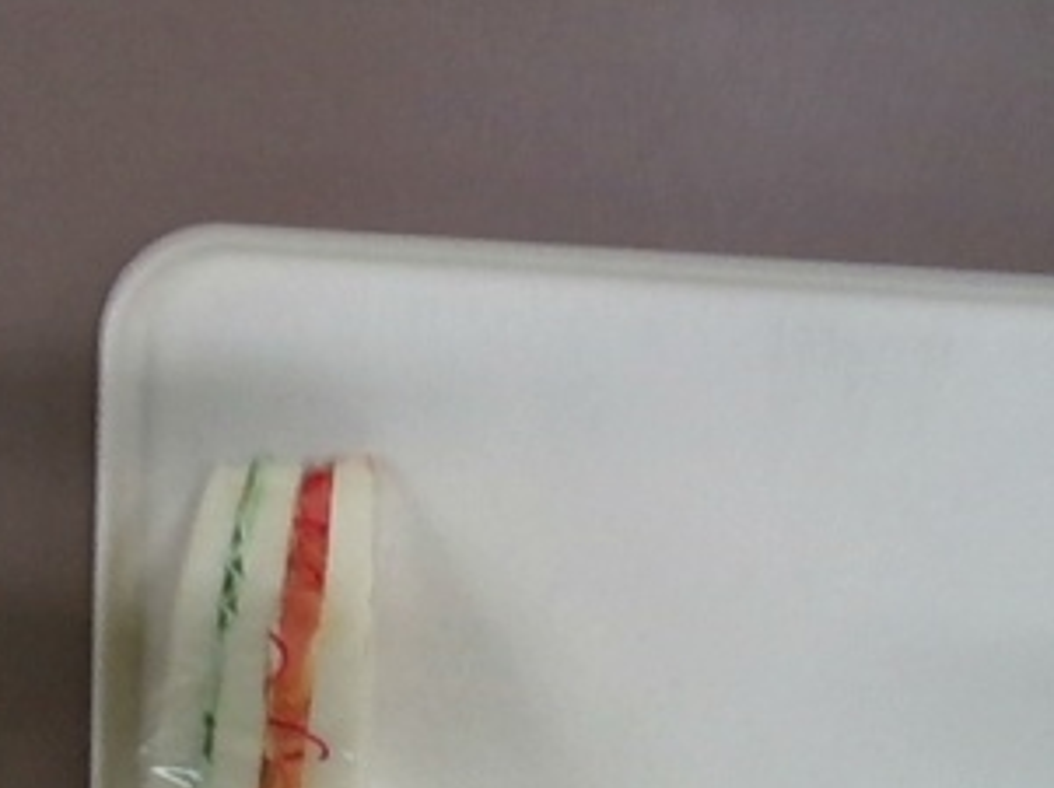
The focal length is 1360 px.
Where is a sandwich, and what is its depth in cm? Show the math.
Pixel: (253, 744)
Opposite edges: (142, 748), (362, 764)
Size in pixels = √((362 - 142)² + (764 - 748)²) = 221 px
Actual size ≈ 6.2 cm
Distance from the camera = focal length × actual size / size in pixels = 1360 × 6.2 / 221 = 38.2 cm
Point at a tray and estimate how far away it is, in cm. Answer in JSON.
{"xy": [926, 590], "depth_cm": 37.6}
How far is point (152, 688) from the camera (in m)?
0.393
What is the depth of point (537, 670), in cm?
38.6
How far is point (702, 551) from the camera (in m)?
0.378
